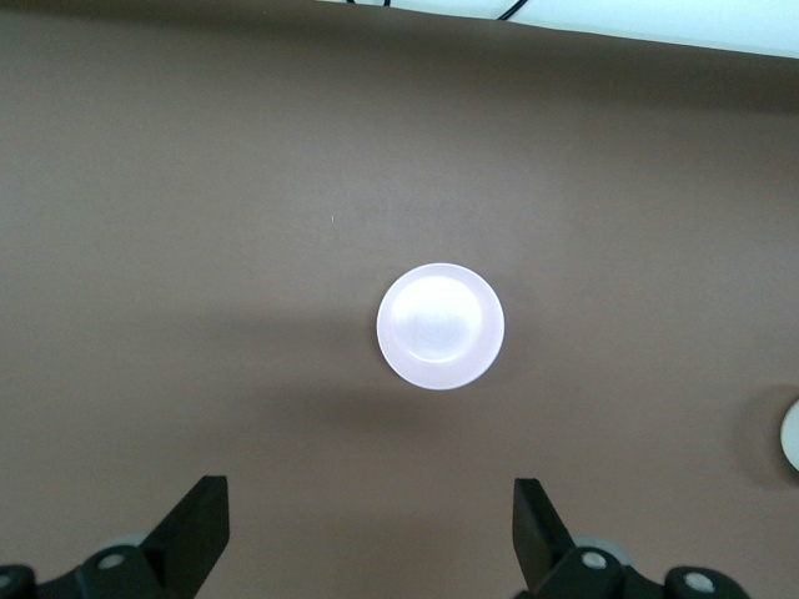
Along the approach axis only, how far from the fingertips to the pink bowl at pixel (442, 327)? 33.3 centimeters or so.
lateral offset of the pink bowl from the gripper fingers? My estimate is 5.0 centimeters right.
